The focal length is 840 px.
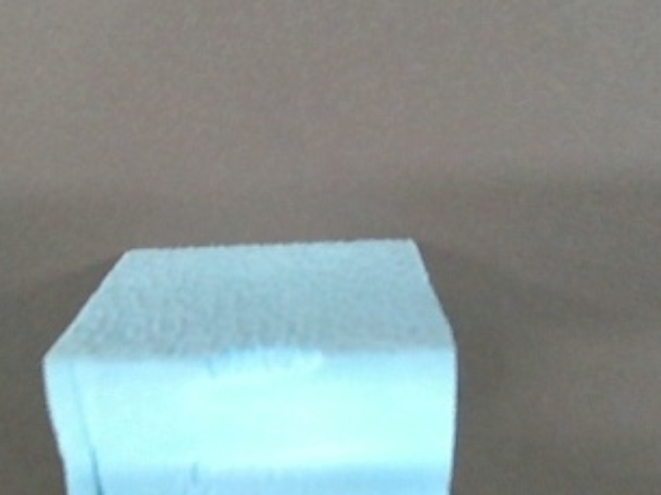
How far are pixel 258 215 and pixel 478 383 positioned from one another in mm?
60

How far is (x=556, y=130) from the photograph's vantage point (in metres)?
0.168

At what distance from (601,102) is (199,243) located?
0.084 metres

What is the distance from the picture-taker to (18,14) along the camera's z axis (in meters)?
0.155

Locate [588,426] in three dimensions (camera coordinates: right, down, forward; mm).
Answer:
(56, 39, 186)

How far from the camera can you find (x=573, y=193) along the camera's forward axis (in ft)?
0.564

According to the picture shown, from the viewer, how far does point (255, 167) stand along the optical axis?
0.545 feet

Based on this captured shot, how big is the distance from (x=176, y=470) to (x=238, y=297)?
3.3 centimetres

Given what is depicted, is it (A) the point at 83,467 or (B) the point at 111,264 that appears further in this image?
(B) the point at 111,264

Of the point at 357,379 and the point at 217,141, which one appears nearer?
the point at 357,379

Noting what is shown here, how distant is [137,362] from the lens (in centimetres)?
11.2

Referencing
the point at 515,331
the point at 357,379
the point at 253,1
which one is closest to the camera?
the point at 357,379

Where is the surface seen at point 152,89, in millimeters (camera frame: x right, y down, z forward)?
(-35, -31, 161)

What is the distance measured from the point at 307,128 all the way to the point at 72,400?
0.248 ft

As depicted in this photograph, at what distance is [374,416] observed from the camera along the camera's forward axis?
0.376 ft

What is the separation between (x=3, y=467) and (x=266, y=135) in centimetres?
9.5

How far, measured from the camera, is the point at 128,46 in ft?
0.520

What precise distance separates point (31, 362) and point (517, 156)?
0.109 meters

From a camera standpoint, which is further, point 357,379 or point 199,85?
point 199,85

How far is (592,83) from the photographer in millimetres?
166

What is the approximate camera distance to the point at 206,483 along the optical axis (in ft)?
0.380

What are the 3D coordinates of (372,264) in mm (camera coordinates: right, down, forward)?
(8, 3, 156)

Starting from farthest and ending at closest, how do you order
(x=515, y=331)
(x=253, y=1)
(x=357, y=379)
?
(x=515, y=331), (x=253, y=1), (x=357, y=379)
